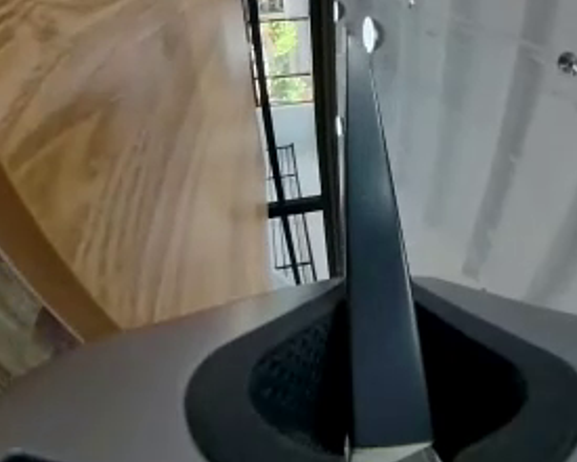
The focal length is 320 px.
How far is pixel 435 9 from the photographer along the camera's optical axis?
3943mm

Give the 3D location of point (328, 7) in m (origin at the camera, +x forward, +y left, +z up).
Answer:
(0.770, -0.089, 0.642)

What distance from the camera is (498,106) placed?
337.7 cm

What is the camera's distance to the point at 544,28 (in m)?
2.200

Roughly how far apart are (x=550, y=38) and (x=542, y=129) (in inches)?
41.94

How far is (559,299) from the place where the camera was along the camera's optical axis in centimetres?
313.2

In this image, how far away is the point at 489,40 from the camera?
3.131 m

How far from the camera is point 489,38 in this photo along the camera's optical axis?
3.116 metres

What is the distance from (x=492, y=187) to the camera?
13.128 feet

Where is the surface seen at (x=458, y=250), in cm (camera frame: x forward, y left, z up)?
(532.8, -298.3, -50.0)

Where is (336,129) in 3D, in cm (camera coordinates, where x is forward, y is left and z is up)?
(106.5, -16.0, 35.0)

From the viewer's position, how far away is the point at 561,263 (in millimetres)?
2980

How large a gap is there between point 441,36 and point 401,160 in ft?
9.848

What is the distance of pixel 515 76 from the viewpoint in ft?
9.542
